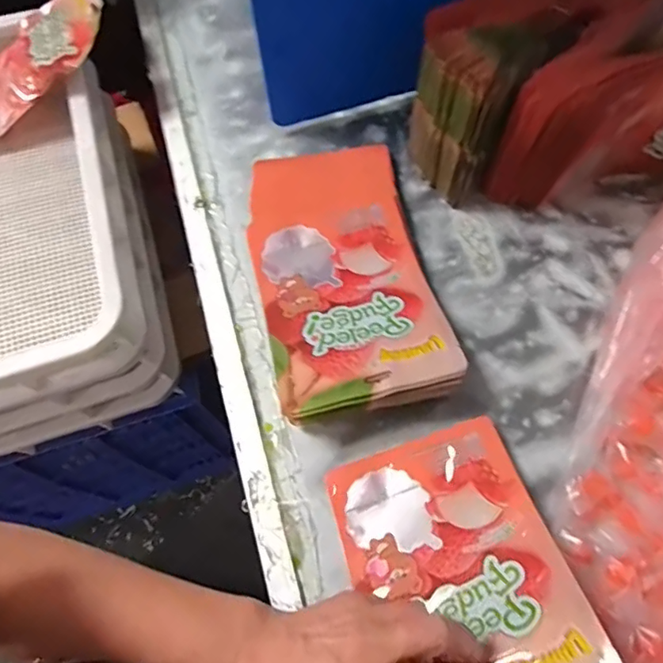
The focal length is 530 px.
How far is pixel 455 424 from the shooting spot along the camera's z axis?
0.477 metres

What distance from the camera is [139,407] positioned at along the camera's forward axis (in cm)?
67.5

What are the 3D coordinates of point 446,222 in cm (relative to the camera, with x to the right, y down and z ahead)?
(12.7, -11.9, 57.4)

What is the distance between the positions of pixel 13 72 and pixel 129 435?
500 millimetres

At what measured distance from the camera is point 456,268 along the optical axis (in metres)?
0.549

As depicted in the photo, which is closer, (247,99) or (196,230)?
(196,230)

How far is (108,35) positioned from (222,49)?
29.1 centimetres

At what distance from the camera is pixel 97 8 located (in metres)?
0.615

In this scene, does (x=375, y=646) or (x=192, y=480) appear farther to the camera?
(x=192, y=480)

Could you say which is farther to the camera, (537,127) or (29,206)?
(29,206)

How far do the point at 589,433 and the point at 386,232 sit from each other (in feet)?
0.866

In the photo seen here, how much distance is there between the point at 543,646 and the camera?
1.099 feet

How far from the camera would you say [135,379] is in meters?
0.617

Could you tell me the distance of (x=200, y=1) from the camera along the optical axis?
740mm

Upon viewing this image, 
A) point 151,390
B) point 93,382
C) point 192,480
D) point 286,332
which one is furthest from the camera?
point 192,480

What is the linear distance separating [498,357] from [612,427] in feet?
0.381

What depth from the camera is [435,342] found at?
0.456 metres

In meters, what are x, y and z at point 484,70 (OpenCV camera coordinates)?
(0.132, -0.226, 0.448)

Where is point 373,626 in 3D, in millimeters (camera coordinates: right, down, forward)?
(25, 176, 319)

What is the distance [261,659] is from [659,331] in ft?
1.268

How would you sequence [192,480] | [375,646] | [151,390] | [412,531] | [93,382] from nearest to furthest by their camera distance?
[375,646] < [412,531] < [93,382] < [151,390] < [192,480]

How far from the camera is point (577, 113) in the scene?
0.439 m

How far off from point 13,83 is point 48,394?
1.220 ft
